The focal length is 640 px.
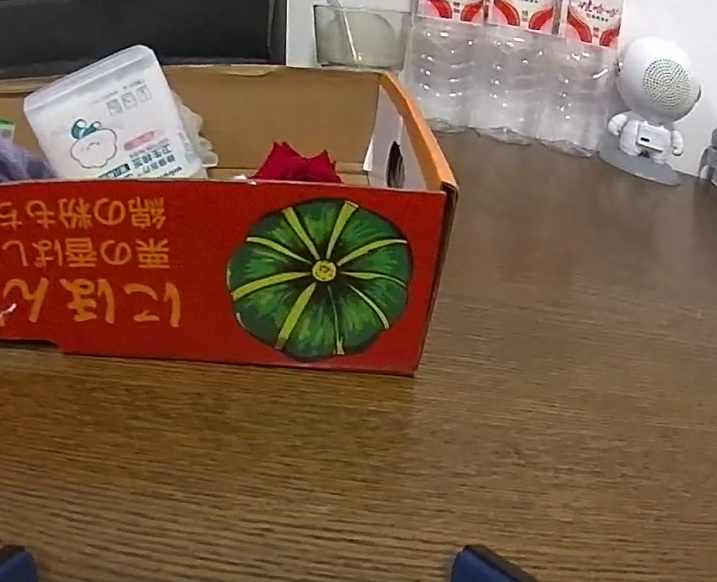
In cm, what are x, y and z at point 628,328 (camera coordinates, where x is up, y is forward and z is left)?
(-1.3, 28.7, -13.0)

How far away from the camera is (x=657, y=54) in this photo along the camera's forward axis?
0.508 m

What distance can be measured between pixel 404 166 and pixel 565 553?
180mm

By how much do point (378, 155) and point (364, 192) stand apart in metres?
0.205

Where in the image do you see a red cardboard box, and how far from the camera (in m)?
(74,290), 0.203 m

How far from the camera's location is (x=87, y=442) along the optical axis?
0.594ft

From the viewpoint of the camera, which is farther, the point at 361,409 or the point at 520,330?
the point at 520,330

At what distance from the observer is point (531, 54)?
1.753ft

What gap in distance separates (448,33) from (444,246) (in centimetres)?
39.4

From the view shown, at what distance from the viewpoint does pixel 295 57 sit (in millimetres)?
593

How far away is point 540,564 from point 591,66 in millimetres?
492

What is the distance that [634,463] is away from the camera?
0.202 meters

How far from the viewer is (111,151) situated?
0.264 meters

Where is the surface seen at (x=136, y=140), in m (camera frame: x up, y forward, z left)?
(0.070, 0.267, 0.095)

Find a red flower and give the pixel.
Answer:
(297, 166)

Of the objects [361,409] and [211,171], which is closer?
[361,409]

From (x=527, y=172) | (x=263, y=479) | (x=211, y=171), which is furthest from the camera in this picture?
(x=527, y=172)

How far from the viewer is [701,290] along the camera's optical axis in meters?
0.341

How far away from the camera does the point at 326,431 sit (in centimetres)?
19.9
